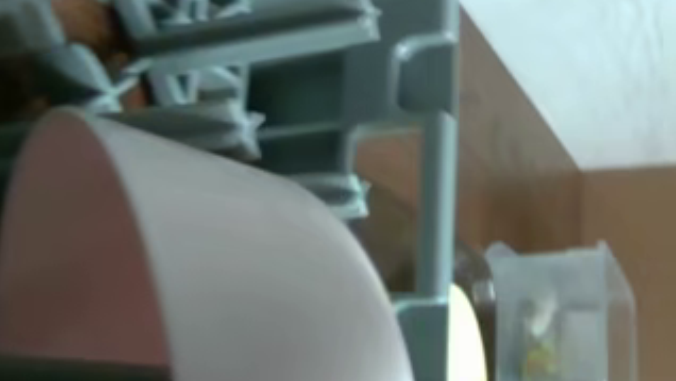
**Question:** What depth does the camera see the point at (443, 122) at? I need it in cm. Answer in JSON.
**Answer:** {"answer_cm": 24.4}

**Question:** What depth does the camera see the point at (336, 330) at? I need it in cm. Answer in JSON.
**Answer:** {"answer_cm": 9.9}

**Question:** What depth does the camera see the point at (562, 154) at? I need it in cm. Answer in JSON.
**Answer:** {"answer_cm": 101.6}

